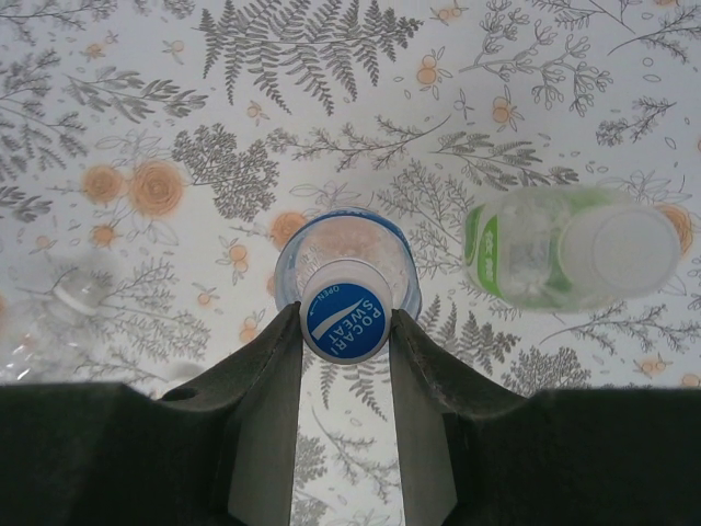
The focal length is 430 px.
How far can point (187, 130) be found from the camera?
313mm

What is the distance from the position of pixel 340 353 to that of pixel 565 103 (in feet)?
0.846

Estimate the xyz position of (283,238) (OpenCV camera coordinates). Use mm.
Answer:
(-50, -17, 311)

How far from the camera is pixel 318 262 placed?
0.165 metres

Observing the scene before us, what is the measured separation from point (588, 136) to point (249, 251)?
25.1 cm

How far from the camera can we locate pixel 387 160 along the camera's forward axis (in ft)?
0.996

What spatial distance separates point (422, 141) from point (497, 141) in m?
0.052

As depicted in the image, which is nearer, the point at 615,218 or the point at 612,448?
the point at 612,448

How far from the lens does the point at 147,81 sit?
1.029ft

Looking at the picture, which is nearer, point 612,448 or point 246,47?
point 612,448

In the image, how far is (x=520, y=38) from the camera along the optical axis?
0.294m

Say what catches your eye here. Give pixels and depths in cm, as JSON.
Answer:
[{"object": "white cap", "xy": [619, 247], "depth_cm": 14.0}, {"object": "green-tinted bottle", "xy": [526, 258], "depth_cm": 18.2}, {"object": "bottle cap", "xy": [345, 308], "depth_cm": 13.3}, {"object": "upright blue-label bottle", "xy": [294, 264], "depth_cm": 17.2}]

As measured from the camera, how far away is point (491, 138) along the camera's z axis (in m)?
0.298

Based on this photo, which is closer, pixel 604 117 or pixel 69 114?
pixel 604 117

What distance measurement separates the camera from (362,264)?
141mm

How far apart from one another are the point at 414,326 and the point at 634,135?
0.263 metres

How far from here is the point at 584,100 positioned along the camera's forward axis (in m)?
0.293

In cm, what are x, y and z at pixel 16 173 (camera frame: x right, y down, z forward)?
(-25.5, -6.6, 32.3)
